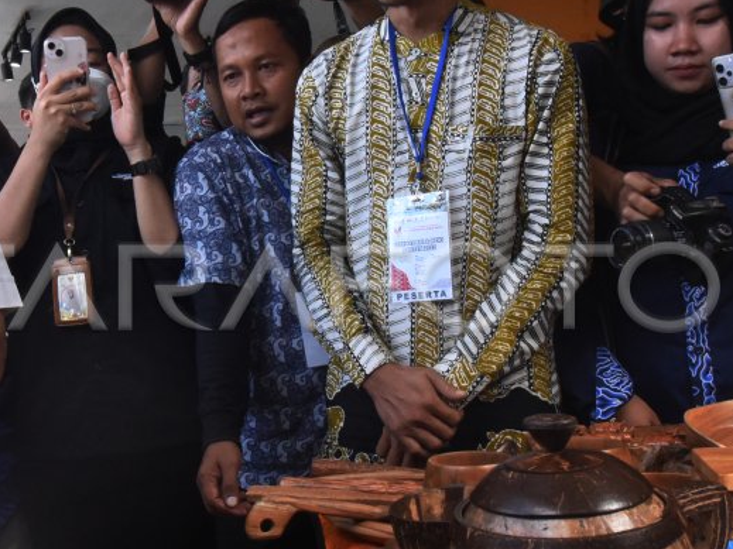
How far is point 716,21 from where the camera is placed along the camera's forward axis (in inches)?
74.0

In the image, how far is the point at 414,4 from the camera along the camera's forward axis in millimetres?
1834

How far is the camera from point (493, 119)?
1.77 meters

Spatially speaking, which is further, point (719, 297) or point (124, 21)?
point (124, 21)

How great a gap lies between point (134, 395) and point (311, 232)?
22.3 inches

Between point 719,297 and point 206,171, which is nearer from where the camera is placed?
point 719,297

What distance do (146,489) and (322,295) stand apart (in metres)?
0.65

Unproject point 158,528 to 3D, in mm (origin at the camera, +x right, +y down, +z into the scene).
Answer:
(-452, 554, 2066)

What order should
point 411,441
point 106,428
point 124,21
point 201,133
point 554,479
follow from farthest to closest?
point 124,21, point 201,133, point 106,428, point 411,441, point 554,479

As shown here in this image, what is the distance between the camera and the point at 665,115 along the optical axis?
1.92 m

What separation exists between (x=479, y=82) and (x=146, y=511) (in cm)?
112

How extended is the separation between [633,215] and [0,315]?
3.63 ft

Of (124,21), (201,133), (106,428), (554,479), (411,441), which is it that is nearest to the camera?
(554,479)

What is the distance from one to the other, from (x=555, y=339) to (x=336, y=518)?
84cm

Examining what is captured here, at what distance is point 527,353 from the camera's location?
66.9 inches

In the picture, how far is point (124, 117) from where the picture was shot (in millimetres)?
2166

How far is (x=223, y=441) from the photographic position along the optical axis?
1.97 m

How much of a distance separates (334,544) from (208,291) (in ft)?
3.03

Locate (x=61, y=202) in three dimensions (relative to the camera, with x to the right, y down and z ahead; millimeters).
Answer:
(-703, -167, 2166)

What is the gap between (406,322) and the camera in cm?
173

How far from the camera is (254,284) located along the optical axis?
6.76 feet

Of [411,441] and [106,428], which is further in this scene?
[106,428]

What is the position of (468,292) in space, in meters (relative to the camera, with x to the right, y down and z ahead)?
(0.17, 0.03, 1.73)
